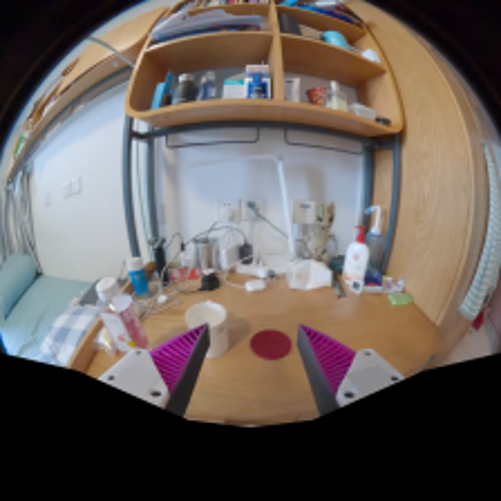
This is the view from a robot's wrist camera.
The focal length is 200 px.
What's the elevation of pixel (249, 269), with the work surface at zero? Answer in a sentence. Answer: It's 1.9 cm up.
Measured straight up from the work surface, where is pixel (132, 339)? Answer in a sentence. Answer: Its height is 9.2 cm.
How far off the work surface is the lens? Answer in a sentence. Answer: The camera is at 31.7 cm.
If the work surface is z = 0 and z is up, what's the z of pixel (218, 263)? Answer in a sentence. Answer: It's 4.9 cm up.
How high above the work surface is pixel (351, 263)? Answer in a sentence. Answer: Its height is 7.8 cm.
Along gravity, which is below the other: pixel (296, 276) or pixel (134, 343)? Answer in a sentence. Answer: Pixel (296, 276) is lower.
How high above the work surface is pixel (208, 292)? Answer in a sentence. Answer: It's 0.0 cm up.
